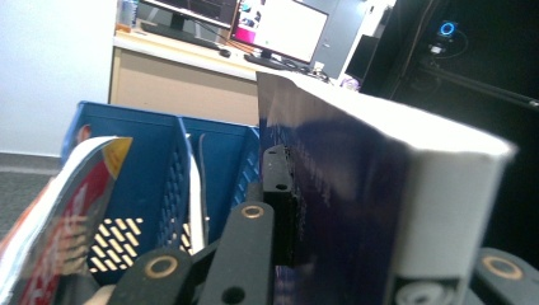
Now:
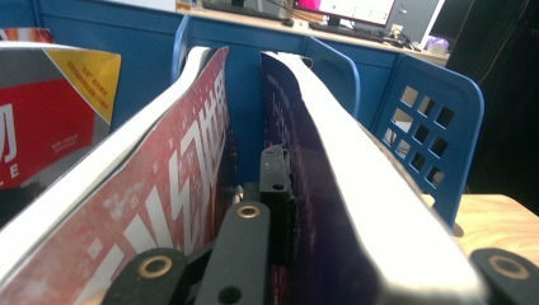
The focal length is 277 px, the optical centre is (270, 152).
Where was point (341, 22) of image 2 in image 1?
[272, 55]
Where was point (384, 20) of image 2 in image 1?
[309, 58]
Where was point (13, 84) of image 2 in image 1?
[89, 171]
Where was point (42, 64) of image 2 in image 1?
[98, 155]
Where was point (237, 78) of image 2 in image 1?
[205, 149]
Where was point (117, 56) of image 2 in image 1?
[130, 138]
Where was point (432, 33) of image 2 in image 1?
[347, 71]
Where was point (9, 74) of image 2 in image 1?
[89, 166]
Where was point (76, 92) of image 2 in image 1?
[105, 164]
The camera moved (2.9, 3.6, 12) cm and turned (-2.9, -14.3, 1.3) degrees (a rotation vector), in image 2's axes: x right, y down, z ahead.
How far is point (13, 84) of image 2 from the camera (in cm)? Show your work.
Same point in image 1: (89, 171)
Lens distortion: small
Without the rotation = (89, 171) rotated by (2.9, 14.3, -1.3) degrees = (176, 158)
Parallax in x = 176 - 13 = 163 px
Pixels from centre = 176 - 270 = -94 px
Depth = (focal length × move right - pixels from centre × move ahead) / parallax = (277 × 2.9 - (-94) × 12) / 163 = (803.3 - (-1128)) / 163 = 1931.3 / 163 = 11.8 cm
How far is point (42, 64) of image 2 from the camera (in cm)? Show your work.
Same point in image 1: (98, 155)
Lens distortion: small
Without the rotation = (98, 155) rotated by (2.9, 14.3, -1.3) degrees = (182, 144)
Parallax in x = 182 - 42 = 140 px
Pixels from centre = 182 - 270 = -88 px
Depth = (focal length × move right - pixels from centre × move ahead) / parallax = (277 × 2.9 - (-88) × 12) / 140 = (803.3 - (-1056)) / 140 = 1859.3 / 140 = 13.3 cm
